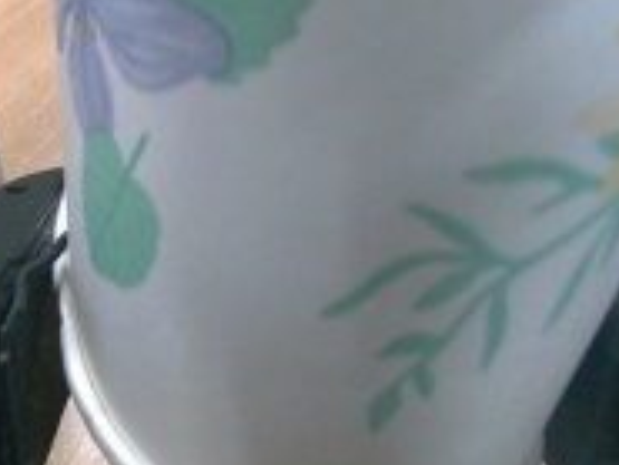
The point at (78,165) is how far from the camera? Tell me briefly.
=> About 6.2 centimetres.
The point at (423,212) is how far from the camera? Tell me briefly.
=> About 5.1 centimetres.
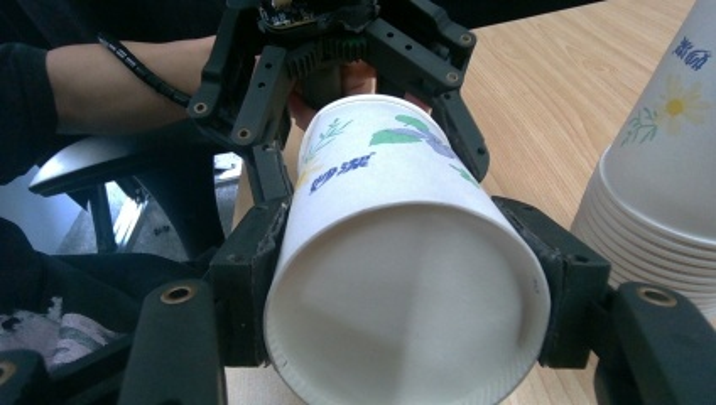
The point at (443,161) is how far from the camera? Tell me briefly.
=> About 8.5 centimetres.
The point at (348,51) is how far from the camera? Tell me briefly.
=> About 16.1 centimetres.
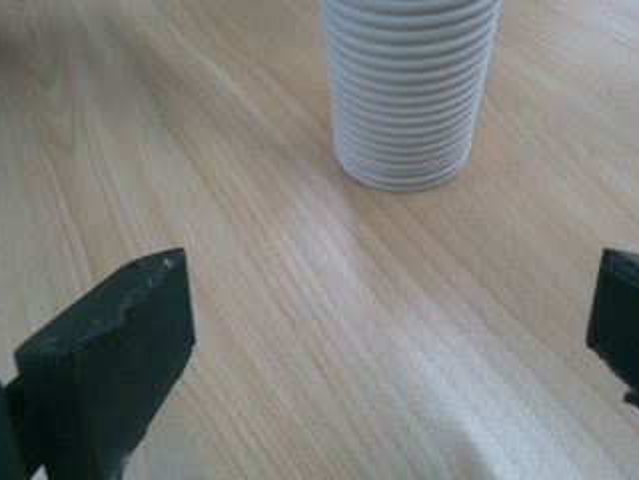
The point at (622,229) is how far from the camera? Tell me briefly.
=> About 18.8 centimetres.
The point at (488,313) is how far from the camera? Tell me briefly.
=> About 17.3 centimetres.
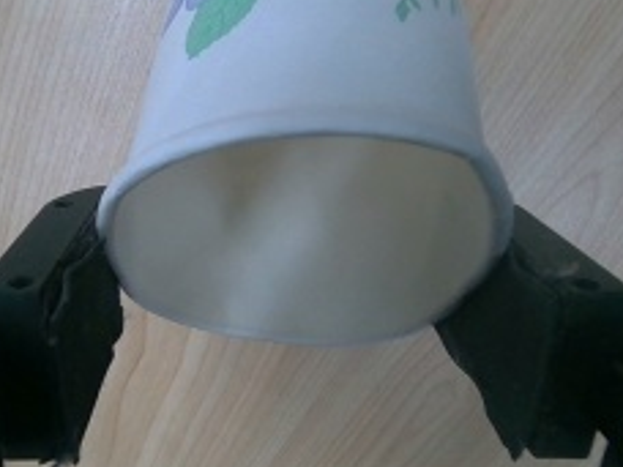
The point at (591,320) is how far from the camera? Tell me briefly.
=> About 8.1 centimetres.
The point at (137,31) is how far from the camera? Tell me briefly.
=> About 18.4 centimetres.
